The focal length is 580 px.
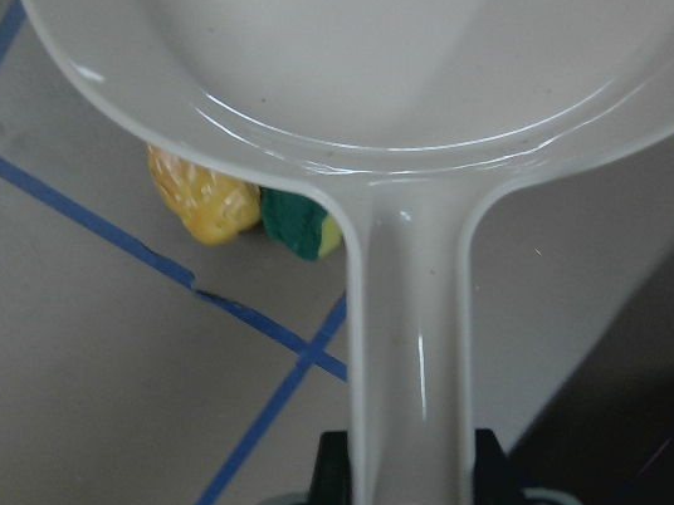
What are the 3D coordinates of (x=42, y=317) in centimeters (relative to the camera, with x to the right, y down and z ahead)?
(-17.3, 3.8, 35.1)

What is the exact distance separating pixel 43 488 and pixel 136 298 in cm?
13.9

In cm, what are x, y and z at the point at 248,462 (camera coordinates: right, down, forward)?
(-5.6, 13.4, 37.3)

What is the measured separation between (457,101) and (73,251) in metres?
0.25

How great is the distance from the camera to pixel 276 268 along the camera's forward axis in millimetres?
349

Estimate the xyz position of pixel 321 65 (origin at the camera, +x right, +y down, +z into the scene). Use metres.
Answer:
(-0.005, -0.063, 0.198)

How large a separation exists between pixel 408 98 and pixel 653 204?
0.743ft

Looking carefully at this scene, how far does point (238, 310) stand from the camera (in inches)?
13.92

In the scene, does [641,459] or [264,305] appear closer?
[264,305]

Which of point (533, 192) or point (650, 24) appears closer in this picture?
point (650, 24)

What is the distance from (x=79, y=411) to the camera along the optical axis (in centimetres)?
36.3

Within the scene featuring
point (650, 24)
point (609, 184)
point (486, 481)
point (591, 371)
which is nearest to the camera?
point (486, 481)

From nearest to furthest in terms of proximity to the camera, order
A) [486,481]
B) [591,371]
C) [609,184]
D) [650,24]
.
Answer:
1. [486,481]
2. [650,24]
3. [609,184]
4. [591,371]

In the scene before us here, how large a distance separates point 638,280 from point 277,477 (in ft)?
0.85

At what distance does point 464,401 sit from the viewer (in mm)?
138

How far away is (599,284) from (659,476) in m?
0.13

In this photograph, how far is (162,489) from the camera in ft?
1.23

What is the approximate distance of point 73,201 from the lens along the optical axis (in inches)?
13.32

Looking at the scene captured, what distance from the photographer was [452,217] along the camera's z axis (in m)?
0.15

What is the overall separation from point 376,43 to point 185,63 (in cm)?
6.4

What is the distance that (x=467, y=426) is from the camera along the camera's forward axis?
136 mm

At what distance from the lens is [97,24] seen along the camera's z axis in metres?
0.18

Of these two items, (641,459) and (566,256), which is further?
(641,459)
